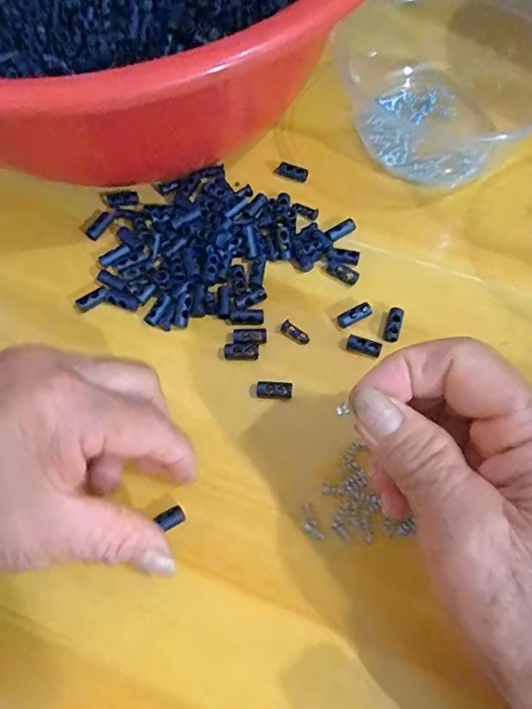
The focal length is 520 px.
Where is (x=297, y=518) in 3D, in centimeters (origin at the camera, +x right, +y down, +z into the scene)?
(1.5, 7.7, 24.2)

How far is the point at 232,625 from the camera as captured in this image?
227 mm

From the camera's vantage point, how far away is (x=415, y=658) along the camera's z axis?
0.718 feet

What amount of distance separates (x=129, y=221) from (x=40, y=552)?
0.20 meters

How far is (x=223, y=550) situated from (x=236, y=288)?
136 millimetres

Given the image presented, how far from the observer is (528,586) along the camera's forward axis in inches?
5.76

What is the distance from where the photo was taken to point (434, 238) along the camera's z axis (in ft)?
1.01

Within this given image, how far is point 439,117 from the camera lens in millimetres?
335

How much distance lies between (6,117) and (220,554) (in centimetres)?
20.4

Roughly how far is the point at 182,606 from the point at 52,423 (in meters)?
0.11

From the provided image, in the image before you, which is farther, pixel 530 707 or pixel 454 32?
pixel 454 32

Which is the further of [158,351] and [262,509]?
[158,351]

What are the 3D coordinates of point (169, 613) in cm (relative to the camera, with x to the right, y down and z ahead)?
(-4.3, 11.5, 22.9)

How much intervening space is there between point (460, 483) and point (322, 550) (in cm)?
9.7

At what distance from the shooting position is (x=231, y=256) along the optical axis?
0.29 metres

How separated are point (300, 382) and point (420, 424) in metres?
0.10

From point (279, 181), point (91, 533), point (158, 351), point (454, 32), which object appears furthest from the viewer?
point (454, 32)

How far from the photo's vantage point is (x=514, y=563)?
14.7 cm

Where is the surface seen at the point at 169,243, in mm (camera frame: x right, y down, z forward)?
(-56, -64, 297)

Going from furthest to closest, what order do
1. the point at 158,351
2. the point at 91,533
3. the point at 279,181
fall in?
the point at 279,181, the point at 158,351, the point at 91,533

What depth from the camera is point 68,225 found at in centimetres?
31.5

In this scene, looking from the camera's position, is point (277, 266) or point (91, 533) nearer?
point (91, 533)

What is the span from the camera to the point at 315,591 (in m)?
0.23
